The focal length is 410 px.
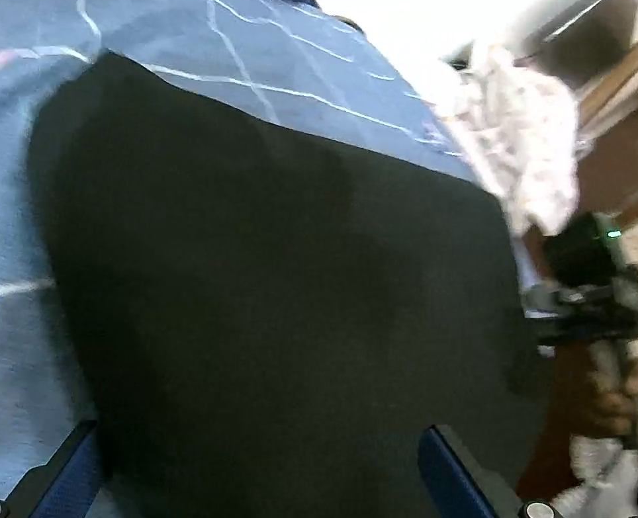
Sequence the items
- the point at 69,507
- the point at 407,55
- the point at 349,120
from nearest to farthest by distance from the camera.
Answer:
the point at 69,507
the point at 349,120
the point at 407,55

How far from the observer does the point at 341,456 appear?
0.406 ft

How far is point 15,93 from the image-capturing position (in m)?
0.13

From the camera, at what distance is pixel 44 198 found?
0.377 ft

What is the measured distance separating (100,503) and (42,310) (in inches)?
2.46

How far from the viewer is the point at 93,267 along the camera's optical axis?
0.11 meters

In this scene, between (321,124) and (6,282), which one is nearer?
(6,282)

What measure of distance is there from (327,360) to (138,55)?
20.5 centimetres

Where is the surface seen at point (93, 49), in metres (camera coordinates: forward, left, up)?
(0.182, 0.121, 0.124)

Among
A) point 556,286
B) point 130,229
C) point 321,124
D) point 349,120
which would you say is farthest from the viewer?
point 349,120

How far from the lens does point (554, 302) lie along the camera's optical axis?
25.0 cm

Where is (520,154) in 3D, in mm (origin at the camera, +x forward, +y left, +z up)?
(948, -531, 283)

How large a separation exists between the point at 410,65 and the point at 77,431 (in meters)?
1.04

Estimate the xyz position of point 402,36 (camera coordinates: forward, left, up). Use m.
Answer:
(0.890, -0.220, 0.555)

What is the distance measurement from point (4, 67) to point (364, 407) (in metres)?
0.22

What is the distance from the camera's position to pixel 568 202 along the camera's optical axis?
1.03m

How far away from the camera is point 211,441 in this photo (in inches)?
4.10

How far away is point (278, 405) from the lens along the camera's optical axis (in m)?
0.12

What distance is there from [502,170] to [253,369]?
1.03 meters

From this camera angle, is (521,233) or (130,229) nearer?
(130,229)

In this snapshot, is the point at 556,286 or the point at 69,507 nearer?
the point at 69,507

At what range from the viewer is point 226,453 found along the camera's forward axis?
0.10 meters
